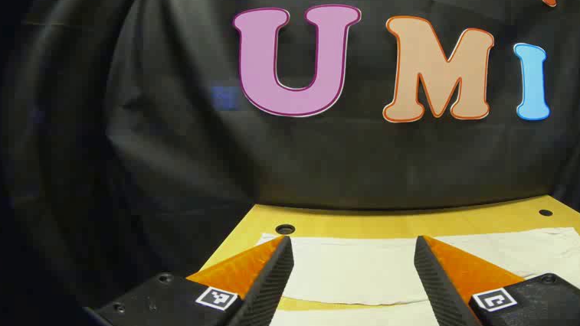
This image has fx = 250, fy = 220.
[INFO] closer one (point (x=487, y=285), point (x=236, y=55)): point (x=487, y=285)
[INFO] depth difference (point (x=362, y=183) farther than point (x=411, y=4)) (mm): 214
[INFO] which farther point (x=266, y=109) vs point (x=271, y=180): point (x=271, y=180)
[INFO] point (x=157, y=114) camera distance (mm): 580
